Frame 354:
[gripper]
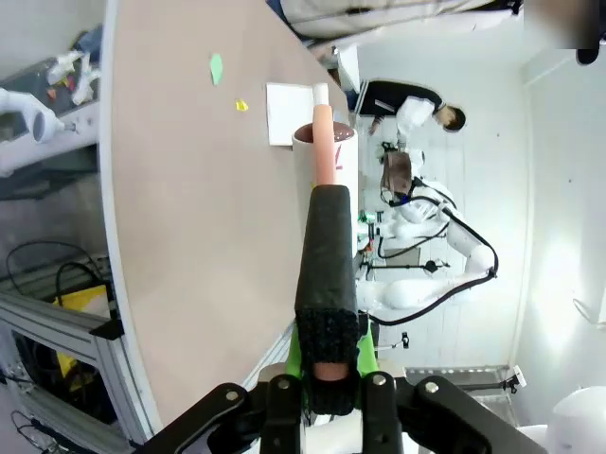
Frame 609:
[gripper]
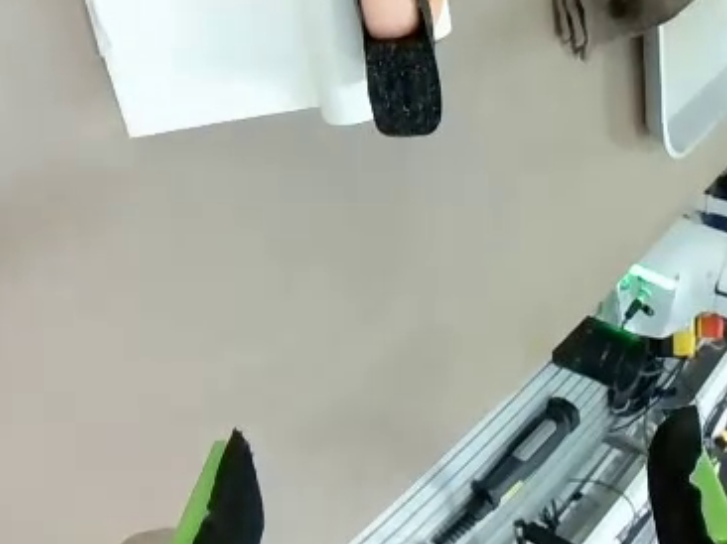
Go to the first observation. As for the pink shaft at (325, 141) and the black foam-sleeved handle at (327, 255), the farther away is the pink shaft.
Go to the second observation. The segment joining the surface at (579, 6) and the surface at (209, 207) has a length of 31 centimeters.
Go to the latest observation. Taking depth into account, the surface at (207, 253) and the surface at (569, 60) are 32 centimeters apart.
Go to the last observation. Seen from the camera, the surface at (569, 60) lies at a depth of 50 centimeters.
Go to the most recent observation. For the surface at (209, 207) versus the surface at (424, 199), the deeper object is the surface at (424, 199).
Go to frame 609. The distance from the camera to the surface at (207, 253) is 34 centimeters.
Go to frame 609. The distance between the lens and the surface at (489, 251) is 50 centimeters.
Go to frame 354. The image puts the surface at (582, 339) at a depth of 203 centimeters.
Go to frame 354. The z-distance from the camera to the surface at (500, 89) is 338 centimeters.
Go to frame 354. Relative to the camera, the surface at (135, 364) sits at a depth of 27 centimeters.
